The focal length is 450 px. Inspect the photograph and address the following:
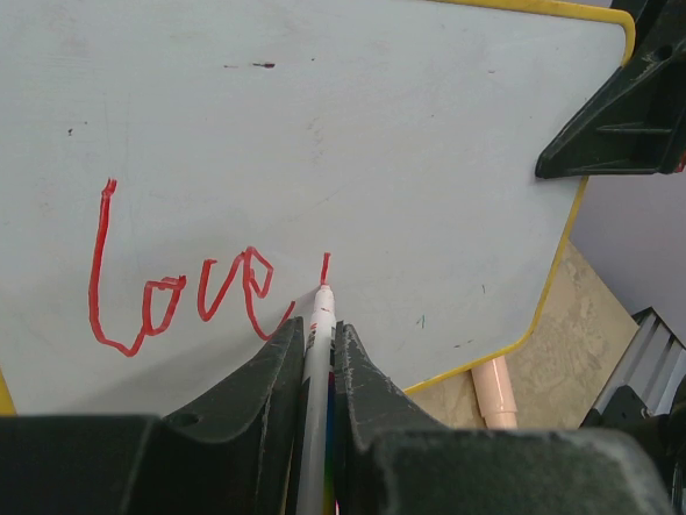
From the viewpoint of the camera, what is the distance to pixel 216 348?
0.627 ft

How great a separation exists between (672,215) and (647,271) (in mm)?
89

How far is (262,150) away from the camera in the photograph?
0.537 ft

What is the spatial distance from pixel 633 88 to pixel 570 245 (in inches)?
18.59

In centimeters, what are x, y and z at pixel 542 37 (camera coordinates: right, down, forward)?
(9.0, -9.9, 20.3)

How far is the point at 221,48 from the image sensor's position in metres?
0.142

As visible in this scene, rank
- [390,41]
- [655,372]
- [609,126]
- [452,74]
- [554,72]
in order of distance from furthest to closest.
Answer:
[655,372] → [609,126] → [554,72] → [452,74] → [390,41]

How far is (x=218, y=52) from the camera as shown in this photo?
0.143 m

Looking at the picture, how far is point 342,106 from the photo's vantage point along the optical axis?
17.1 cm

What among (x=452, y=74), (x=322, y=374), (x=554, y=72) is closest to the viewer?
(x=322, y=374)

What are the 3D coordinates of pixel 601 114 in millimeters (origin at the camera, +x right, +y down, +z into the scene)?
(135, -75, 234)

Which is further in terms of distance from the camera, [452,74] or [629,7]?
[629,7]

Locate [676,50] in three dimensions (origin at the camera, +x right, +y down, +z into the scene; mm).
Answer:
(166, -103, 223)

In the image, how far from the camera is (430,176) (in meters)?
0.208

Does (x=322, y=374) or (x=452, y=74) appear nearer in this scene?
(x=322, y=374)

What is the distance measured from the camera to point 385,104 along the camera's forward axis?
17.9 cm

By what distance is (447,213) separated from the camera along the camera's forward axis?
224 millimetres

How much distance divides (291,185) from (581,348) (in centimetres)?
49.7

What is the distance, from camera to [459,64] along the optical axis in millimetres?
188

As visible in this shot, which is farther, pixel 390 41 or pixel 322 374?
pixel 390 41

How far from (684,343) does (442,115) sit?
0.668 meters

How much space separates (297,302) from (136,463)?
0.171 metres

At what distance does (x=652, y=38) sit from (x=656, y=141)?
0.053 m
